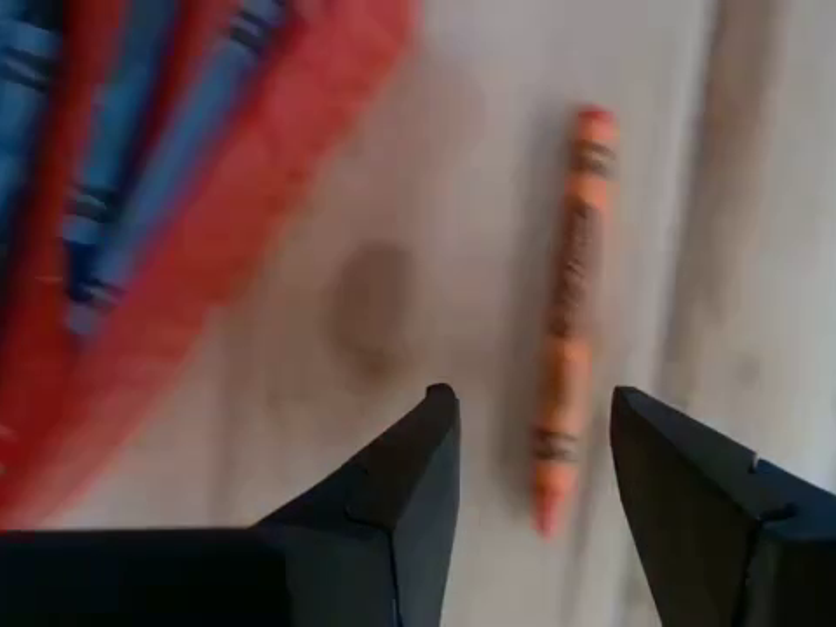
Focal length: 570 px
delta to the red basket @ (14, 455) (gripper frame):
Left by 10.9 cm, down by 1.2 cm, forward by 0.2 cm.
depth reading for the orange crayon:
12.0 cm.
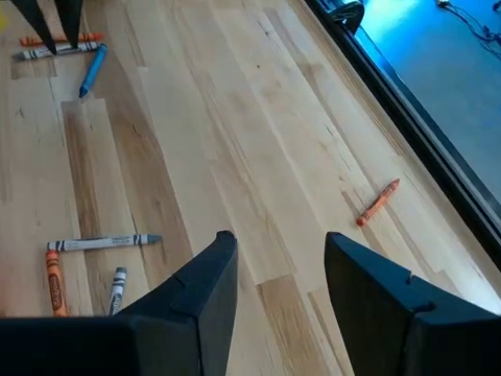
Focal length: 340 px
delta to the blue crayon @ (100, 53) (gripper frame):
Left by 19.8 cm, up by 6.5 cm, forward by 33.9 cm.
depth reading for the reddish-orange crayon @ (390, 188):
39.8 cm.
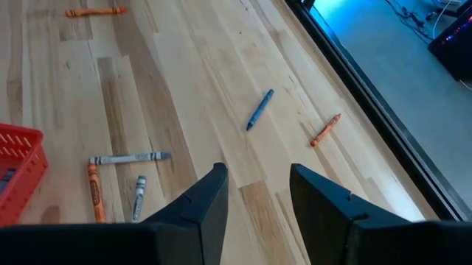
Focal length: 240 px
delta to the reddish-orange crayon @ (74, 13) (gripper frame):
Left by 27.9 cm, up by 10.2 cm, forward by 32.7 cm.
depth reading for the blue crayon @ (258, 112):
36.6 cm.
